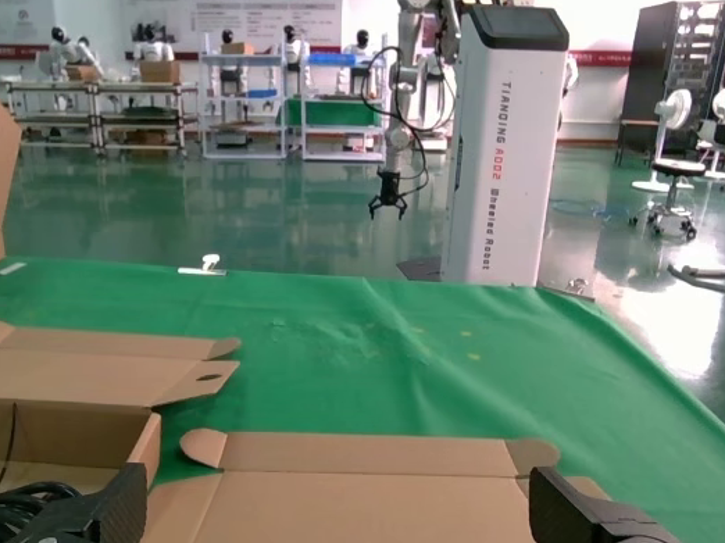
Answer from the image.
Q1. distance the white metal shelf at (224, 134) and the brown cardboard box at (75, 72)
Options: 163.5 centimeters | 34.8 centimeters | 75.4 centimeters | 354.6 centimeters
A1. 163.5 centimeters

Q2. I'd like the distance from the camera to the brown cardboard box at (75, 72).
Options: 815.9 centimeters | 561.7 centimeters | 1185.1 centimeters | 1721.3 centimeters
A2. 561.7 centimeters

